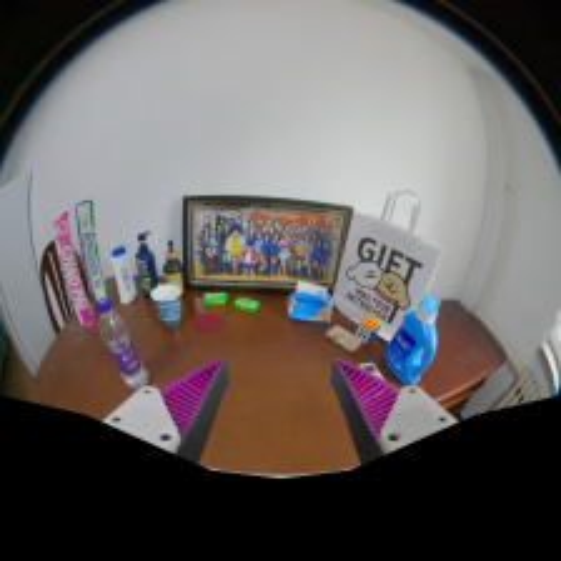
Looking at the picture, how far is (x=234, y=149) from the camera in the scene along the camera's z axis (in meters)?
0.656

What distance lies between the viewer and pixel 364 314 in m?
0.678

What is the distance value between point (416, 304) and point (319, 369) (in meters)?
0.326

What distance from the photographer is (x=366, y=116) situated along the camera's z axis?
0.629m

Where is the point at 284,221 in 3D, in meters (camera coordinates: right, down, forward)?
(0.008, -0.201, 0.746)

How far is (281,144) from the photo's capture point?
66.8 centimetres

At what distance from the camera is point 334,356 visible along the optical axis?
22.53 inches

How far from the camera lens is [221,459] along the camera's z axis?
28.9 cm

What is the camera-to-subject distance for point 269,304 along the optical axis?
0.766 m

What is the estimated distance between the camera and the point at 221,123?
60.5 centimetres

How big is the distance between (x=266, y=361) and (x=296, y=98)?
2.869ft

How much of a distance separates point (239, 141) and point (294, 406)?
32.08 inches

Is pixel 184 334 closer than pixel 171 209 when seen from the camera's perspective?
Yes

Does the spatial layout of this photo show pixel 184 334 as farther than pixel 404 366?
Yes

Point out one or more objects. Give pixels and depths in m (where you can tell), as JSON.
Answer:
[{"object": "cup", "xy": [169, 304], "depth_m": 0.534}, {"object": "water bottle", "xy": [118, 341]}, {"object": "table", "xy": [276, 364], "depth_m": 0.531}]

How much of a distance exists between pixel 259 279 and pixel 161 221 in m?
0.446

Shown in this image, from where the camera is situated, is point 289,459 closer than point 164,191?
Yes

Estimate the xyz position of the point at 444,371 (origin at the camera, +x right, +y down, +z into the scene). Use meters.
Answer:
(0.527, 0.300, 0.507)
